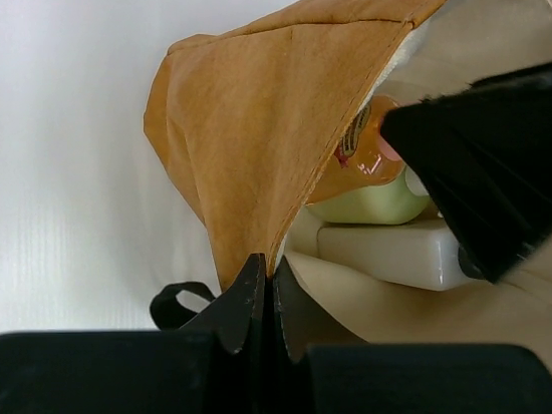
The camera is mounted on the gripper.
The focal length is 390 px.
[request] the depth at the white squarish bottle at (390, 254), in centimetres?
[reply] 32.8cm
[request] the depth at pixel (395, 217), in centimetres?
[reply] 33.0cm
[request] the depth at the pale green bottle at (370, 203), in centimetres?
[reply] 33.0cm
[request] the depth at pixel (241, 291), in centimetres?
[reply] 10.5cm
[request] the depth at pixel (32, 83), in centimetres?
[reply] 31.4cm
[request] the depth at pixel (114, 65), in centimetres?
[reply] 34.3cm
